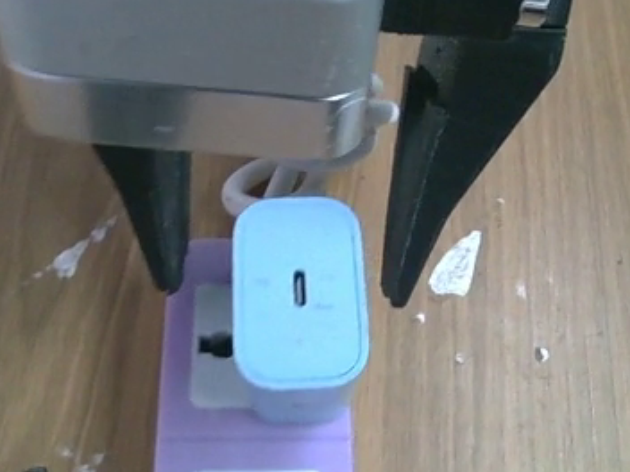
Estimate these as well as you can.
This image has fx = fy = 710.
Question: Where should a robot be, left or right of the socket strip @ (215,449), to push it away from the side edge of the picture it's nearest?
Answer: Left.

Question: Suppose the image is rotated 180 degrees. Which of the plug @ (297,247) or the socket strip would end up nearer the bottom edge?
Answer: The plug.

